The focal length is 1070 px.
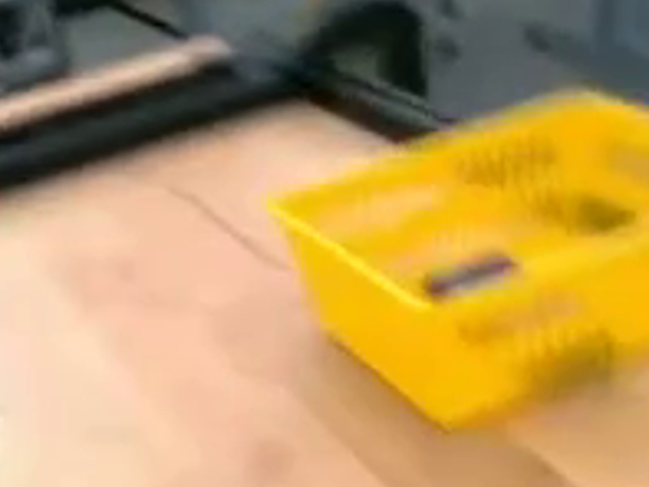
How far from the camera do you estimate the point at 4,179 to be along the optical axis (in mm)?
611

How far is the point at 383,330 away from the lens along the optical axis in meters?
0.378

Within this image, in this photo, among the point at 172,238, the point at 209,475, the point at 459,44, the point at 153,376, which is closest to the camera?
the point at 209,475

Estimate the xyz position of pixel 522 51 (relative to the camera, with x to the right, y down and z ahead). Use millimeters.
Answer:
(540, -543, 3324)

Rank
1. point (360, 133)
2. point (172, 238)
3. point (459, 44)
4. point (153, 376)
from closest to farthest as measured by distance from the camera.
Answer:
point (153, 376) < point (172, 238) < point (360, 133) < point (459, 44)

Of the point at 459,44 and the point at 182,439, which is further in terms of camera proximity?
the point at 459,44

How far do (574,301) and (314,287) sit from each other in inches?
3.89

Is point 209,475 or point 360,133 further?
point 360,133

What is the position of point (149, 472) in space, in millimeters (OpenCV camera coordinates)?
(-61, 80, 364)

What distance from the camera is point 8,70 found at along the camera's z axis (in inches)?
85.86

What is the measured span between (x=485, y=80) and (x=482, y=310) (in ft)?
9.364

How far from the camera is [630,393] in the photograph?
385mm

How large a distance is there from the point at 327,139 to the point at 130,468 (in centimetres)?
30.1

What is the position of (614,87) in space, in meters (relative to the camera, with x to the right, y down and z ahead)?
(0.715, -0.389, 3.003)

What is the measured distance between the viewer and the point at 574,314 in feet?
1.227

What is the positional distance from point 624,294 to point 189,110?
34.4cm

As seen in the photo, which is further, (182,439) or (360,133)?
(360,133)

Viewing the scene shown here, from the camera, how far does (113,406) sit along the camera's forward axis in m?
0.404

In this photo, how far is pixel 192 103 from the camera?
66.3 cm

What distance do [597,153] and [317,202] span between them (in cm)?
12.2

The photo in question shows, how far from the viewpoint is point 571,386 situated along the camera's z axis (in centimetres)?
39.2

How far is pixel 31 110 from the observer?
26.88 inches

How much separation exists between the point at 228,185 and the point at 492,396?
24.8 centimetres
